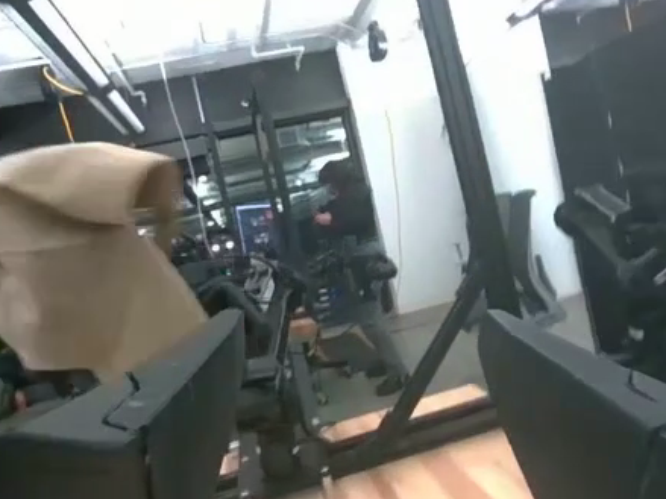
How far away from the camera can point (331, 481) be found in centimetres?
64.9

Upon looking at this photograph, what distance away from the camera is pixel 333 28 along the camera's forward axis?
4.41 meters

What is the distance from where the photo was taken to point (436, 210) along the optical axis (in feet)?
14.92

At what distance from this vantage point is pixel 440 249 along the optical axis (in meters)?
4.55

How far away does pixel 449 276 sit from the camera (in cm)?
454.4

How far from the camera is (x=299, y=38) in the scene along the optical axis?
4.38 meters

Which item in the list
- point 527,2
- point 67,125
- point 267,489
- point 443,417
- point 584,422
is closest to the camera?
point 584,422

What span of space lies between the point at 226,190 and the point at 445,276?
7.056ft

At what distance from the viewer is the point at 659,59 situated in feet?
7.05

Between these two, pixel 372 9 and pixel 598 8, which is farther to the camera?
pixel 372 9

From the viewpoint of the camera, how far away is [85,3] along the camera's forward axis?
3191 mm

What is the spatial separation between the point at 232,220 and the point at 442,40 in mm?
2963

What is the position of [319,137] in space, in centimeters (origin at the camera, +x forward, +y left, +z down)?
(464.1, 13.3, -106.0)

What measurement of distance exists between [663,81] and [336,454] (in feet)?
7.49

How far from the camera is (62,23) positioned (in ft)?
7.21

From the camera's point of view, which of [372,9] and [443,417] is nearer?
[443,417]

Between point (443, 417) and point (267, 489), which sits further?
point (443, 417)

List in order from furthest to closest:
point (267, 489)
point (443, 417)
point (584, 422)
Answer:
point (443, 417) > point (267, 489) > point (584, 422)

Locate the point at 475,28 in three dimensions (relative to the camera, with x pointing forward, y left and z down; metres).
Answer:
(3.618, -1.045, -1.628)

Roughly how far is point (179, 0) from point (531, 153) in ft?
8.96

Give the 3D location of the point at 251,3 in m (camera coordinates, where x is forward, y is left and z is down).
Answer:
(3.744, 0.633, -1.891)

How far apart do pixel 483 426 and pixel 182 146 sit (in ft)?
13.77

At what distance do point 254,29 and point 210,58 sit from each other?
0.47 metres
